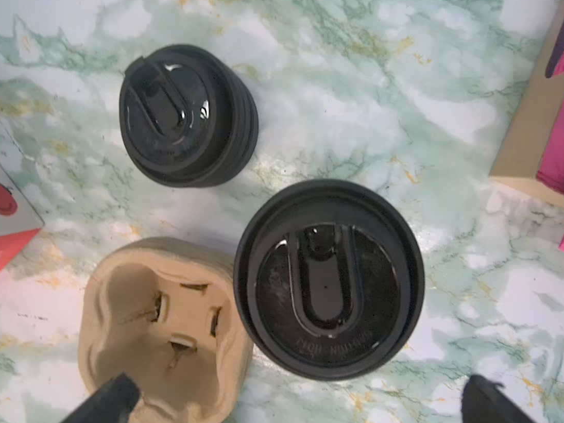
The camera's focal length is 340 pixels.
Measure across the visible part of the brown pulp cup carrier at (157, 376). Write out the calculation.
Real size ≈ 10.4 cm
Edge pixels: (82, 376), (244, 376)
Apparent size = 244 − 82 = 162 px
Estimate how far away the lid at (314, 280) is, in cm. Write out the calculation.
Real size ≈ 8.6 cm
Edge pixels: (234, 280), (423, 280)
Apparent size = 423 − 234 = 189 px
Depth = focal length × real size / apparent size = 340 × 8.6 / 189 = 15.5 cm
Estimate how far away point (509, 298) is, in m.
0.260
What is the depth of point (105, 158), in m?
0.280
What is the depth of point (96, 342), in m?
0.216
